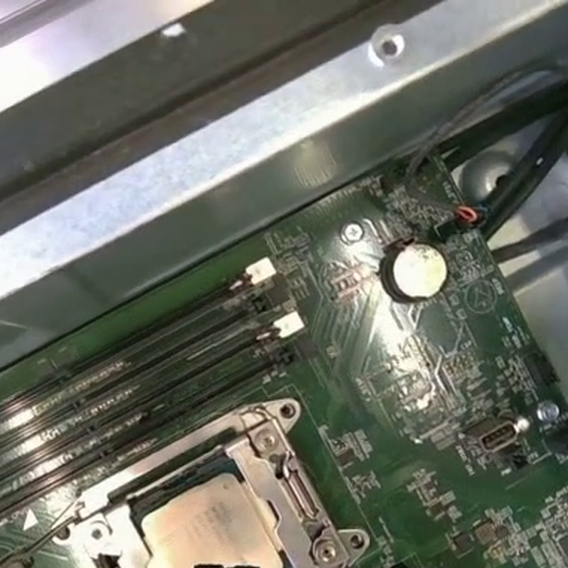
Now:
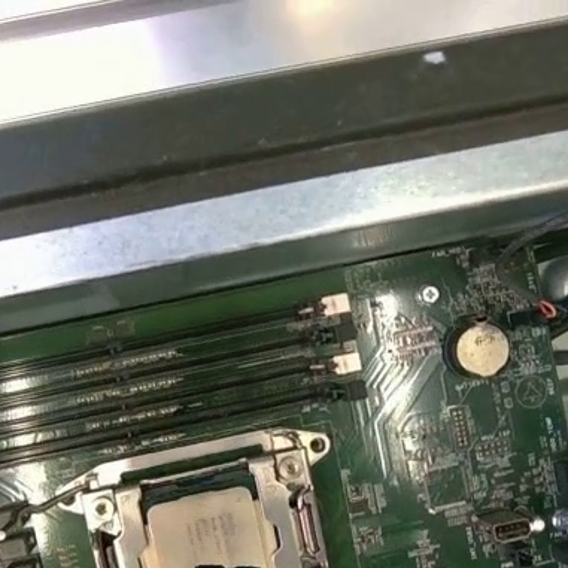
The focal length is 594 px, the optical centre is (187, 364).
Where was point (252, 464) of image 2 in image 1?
[229, 448]
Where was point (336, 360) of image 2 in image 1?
[277, 324]
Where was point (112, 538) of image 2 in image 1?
[116, 559]
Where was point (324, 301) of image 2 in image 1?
[248, 271]
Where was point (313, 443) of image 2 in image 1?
[283, 410]
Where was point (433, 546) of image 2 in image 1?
[429, 474]
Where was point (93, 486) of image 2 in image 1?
[83, 515]
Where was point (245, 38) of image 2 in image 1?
[104, 37]
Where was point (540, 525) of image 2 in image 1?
[525, 424]
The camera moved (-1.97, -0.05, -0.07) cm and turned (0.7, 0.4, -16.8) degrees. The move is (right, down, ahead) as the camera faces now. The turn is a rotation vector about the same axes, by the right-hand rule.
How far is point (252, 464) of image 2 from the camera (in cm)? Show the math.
In image 1: (229, 448)
Lens distortion: small
Without the rotation = (229, 448) rotated by (-0.7, -0.4, 16.8) degrees = (198, 463)
Disparity in x = 198 - 252 = -54 px
Pixels from centre = 198 - 187 = 11 px
Depth = (focal length · move right - pixels from centre · move ahead) / disparity = (594 · (-1.97) - 11 · (-0.07)) / (-54) = (-1170.18 - (-0.77)) / (-54) = -1169.41 / (-54) = 21.7 cm
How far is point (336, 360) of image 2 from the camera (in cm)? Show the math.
In image 1: (277, 324)
Lens distortion: small
Without the rotation = (277, 324) rotated by (-0.7, -0.4, 16.8) degrees = (279, 358)
Disparity in x = 279 - 336 = -57 px
Pixels from centre = 279 - 187 = 92 px
Depth = (focal length · move right - pixels from centre · move ahead) / disparity = (594 · (-1.97) - 92 · (-0.07)) / (-57) = (-1170.18 - (-6.44)) / (-57) = -1163.74 / (-57) = 20.4 cm
